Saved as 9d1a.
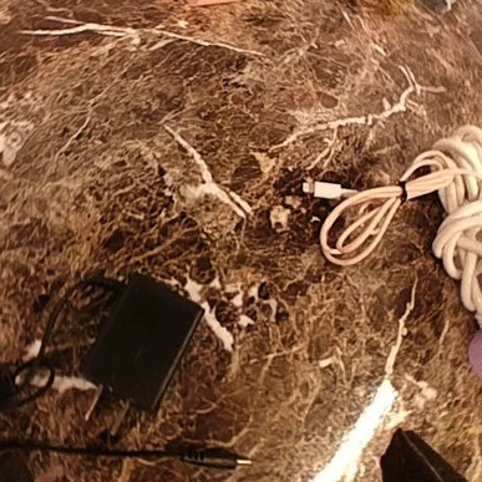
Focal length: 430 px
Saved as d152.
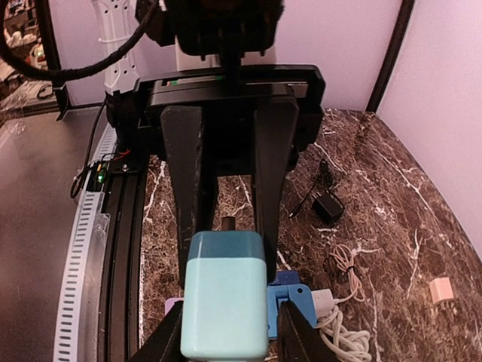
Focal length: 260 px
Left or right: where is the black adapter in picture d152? Right
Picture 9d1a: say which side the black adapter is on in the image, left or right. Left
